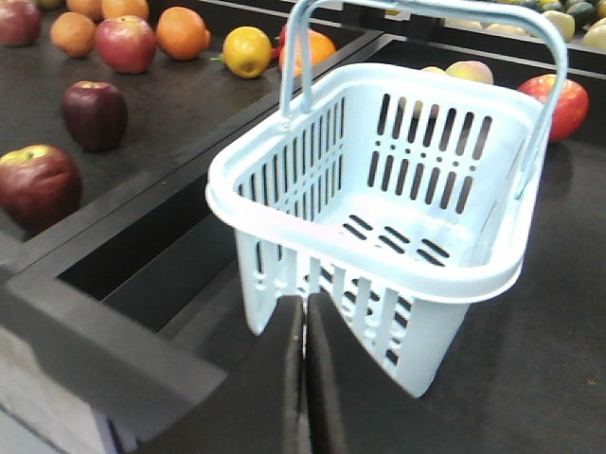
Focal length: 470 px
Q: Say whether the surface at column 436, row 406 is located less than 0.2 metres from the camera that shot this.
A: no
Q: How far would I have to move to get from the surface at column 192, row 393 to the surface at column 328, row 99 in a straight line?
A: approximately 0.291 metres
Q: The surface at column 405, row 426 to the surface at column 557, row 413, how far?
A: approximately 0.348 metres
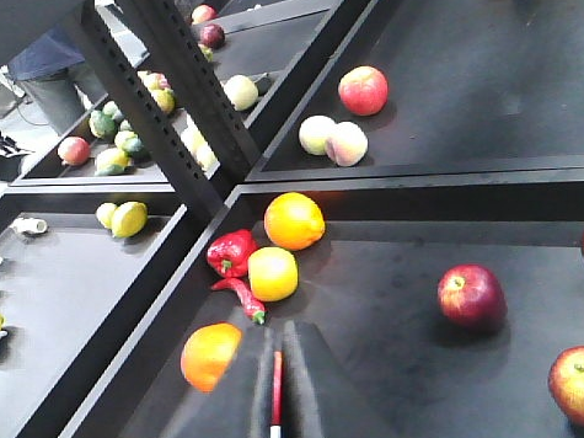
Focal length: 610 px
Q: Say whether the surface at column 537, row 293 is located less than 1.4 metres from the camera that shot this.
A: yes
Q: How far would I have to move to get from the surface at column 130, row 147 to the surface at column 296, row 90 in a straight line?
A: approximately 0.455 metres
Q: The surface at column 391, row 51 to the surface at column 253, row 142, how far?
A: approximately 0.465 metres
